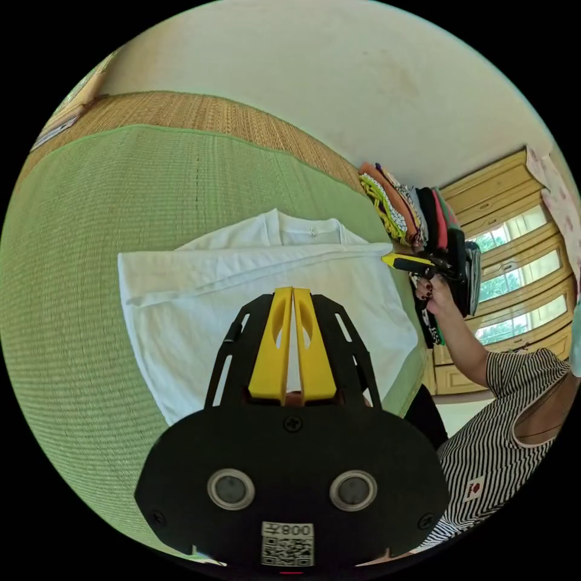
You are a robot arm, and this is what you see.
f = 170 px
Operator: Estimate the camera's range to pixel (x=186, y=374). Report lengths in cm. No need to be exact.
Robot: Approx. 14 cm.
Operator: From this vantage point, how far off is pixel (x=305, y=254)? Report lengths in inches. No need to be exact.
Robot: Approx. 11 in.
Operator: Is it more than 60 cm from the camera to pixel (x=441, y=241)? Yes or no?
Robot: Yes.
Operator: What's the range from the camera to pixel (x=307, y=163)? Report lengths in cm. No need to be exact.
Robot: Approx. 40 cm.
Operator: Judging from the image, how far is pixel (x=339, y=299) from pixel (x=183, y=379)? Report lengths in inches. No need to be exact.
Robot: Approx. 11 in.
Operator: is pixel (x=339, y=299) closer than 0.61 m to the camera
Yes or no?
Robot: Yes.
